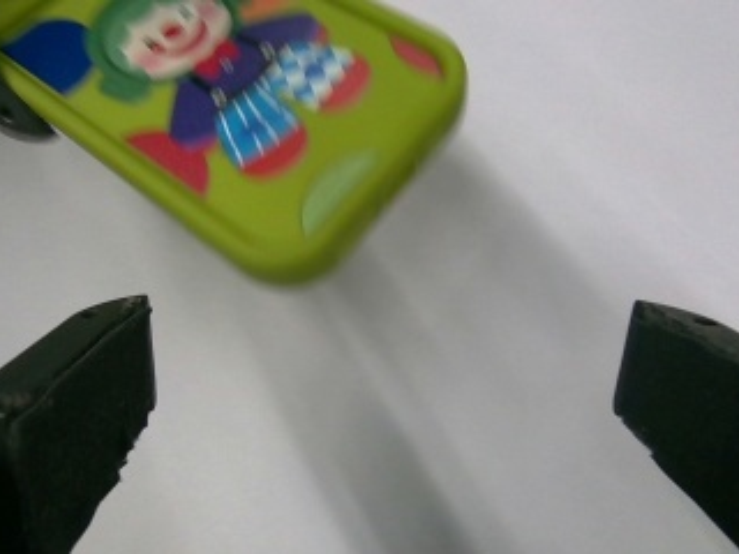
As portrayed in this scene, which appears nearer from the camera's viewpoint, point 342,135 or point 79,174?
point 342,135

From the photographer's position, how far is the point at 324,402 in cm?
16.6

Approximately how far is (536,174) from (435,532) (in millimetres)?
133

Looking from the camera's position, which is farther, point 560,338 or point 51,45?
point 560,338

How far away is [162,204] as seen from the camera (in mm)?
110

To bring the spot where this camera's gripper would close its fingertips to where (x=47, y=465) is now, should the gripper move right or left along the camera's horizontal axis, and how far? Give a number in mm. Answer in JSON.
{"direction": "left", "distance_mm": 36}

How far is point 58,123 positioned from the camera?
0.396ft

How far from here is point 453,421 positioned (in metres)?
0.16

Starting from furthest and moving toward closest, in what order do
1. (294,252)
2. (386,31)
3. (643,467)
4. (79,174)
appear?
(79,174) → (643,467) → (386,31) → (294,252)

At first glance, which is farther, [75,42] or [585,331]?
[585,331]

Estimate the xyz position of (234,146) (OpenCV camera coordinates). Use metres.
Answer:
(-0.032, -0.030, 0.115)

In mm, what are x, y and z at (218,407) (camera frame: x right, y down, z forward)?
(-52, 44, 167)

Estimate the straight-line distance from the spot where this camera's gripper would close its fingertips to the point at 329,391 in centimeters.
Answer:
6.5

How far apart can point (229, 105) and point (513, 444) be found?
128 mm

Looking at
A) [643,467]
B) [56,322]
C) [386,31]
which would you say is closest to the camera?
[386,31]

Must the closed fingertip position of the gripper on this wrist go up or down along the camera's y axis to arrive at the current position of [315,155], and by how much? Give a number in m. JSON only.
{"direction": "up", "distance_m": 0.034}

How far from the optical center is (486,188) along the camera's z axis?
0.20m

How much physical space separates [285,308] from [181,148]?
0.259 ft

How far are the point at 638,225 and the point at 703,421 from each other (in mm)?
127

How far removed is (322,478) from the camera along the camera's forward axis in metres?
0.16

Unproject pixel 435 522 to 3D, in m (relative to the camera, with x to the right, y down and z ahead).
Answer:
(0.019, 0.073, 0.150)

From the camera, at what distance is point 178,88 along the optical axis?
0.12m

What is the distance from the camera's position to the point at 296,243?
103 millimetres

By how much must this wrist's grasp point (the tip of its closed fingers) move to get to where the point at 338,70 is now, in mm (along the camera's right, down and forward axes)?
(-9, -57, 10)

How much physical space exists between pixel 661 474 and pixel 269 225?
135 mm

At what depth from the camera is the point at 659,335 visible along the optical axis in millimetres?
83

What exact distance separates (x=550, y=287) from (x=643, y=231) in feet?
0.13
